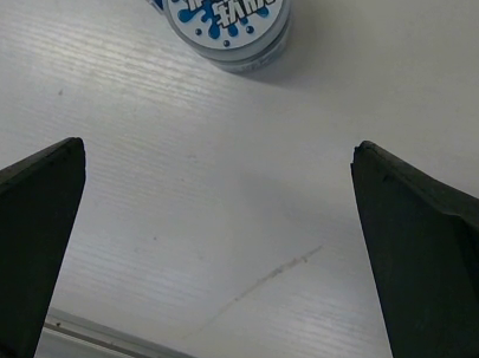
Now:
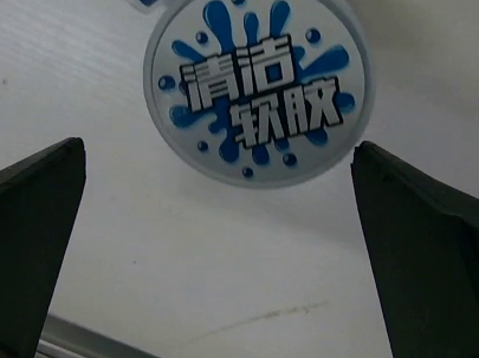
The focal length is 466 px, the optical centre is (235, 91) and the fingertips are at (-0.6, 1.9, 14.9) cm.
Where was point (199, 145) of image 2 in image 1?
[196, 32]
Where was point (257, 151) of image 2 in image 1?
[230, 28]
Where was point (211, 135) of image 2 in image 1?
[202, 23]
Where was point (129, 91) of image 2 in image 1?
[147, 83]
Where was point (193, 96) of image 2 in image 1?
[190, 2]
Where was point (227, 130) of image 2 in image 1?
[212, 18]
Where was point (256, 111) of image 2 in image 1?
[227, 4]
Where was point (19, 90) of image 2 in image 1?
[70, 97]
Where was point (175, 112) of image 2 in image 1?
[181, 13]
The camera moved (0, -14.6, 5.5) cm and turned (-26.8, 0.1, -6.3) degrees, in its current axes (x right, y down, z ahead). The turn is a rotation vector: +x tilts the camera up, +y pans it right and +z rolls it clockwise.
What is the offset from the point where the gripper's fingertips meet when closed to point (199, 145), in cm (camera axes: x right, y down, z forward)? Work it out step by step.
Match in image 1: (196, 32)
Lens distortion: small
Corrected for the turn = (196, 32) rotated by (26.8, -0.1, 6.3) degrees = (209, -228)
Shift in y = -228 - 145 = -373 px
Pixels from centre = -228 - 91 = -319 px
Depth = (focal length × move down - pixels from centre × move ahead) / shift = (466 × (-14.6) - (-319) × 5.5) / (-373) = (-6803.6 - (-1754.5)) / (-373) = -5049.1 / (-373) = 13.5 cm
Right of the camera = (x - centre x) × depth / focal length = (199 - 235) × 13.5 / 466 = -1.0 cm
Down from the camera = (y - centre y) × depth / focal length = (145 - 91) × 13.5 / 466 = 1.6 cm
Offset = (right, down, depth) - fingertips = (-1.0, 1.6, 13.5) - (-0.6, 1.9, 14.9) = (-0.4, -0.3, -1.4) cm
If I closed now, would that point be between the fingertips? maybe
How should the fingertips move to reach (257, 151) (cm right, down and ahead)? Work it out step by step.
Match in image 1: (230, 28)
Lens distortion: small
Corrected for the turn = (230, 28) rotated by (26.8, -0.1, 6.3) degrees = (250, -229)
Shift in y = -229 - 151 = -380 px
Pixels from centre = -229 - 91 = -320 px
Depth = (focal length × move down - pixels from centre × move ahead) / shift = (466 × (-14.6) - (-320) × 5.5) / (-380) = (-6803.6 - (-1760)) / (-380) = -5043.6 / (-380) = 13.3 cm
Right of the camera = (x - centre x) × depth / focal length = (257 - 235) × 13.3 / 466 = 0.6 cm
Down from the camera = (y - centre y) × depth / focal length = (151 - 91) × 13.3 / 466 = 1.7 cm
Offset = (right, down, depth) - fingertips = (0.6, 1.7, 13.3) - (-0.6, 1.9, 14.9) = (1.2, -0.2, -1.6) cm
If I closed now, would that point be between the fingertips? maybe
